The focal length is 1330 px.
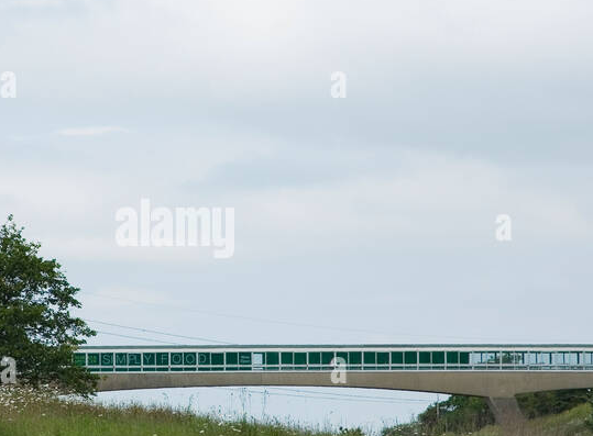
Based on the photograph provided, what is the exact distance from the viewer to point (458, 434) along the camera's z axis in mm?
26415

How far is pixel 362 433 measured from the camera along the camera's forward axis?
2238 centimetres

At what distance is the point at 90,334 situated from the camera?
53.9 m

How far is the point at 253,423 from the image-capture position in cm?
2481

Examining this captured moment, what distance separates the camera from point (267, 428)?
955 inches

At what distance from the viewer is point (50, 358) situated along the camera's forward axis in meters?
52.1

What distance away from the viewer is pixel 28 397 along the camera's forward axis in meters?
31.9

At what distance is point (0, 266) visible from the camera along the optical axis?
5233cm
